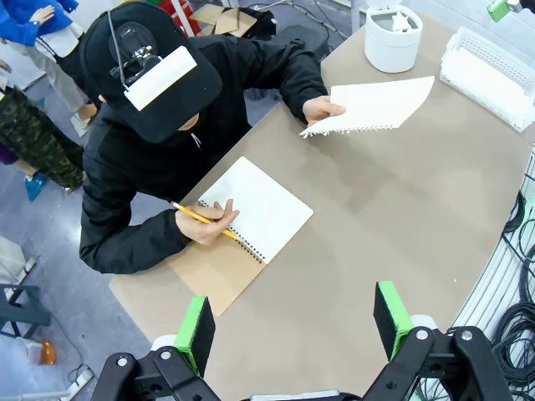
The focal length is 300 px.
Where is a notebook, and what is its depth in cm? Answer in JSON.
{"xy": [218, 271], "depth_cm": 58.0}
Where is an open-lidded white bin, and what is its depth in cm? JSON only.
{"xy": [390, 50], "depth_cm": 61.7}
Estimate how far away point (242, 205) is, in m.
0.622
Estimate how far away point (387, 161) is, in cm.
60.2
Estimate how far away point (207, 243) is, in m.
0.553
